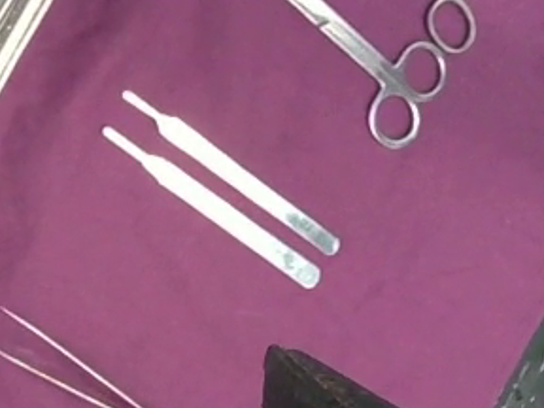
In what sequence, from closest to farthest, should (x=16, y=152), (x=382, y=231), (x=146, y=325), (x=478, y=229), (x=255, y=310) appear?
(x=16, y=152), (x=146, y=325), (x=255, y=310), (x=382, y=231), (x=478, y=229)

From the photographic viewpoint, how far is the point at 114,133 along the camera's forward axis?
1.093 ft

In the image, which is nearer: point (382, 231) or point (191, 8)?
point (191, 8)

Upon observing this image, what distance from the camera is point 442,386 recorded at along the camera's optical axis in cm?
43.3

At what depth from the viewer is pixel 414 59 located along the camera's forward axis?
0.414 metres

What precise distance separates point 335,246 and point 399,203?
0.041m

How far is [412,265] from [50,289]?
0.183 m

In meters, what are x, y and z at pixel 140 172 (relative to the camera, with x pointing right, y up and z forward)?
(-0.055, 0.013, 0.341)

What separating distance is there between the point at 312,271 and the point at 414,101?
95 millimetres

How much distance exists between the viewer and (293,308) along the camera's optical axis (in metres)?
0.385

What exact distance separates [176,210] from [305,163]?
67 millimetres

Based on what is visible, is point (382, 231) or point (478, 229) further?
point (478, 229)

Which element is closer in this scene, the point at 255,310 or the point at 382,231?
the point at 255,310

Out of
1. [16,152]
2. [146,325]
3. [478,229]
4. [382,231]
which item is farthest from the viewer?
[478,229]

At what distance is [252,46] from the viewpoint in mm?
366

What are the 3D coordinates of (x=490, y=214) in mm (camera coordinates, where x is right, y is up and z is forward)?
(104, -6, 443)

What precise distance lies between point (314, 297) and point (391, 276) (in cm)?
4.4

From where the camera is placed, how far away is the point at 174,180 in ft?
1.146

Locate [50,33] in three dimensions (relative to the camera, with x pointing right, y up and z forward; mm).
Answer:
(-87, 68, 316)

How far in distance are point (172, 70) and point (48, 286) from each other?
4.10 inches

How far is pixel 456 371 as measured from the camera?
1.433ft

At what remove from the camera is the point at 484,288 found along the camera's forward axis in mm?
444

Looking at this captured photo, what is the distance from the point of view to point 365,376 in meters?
0.408
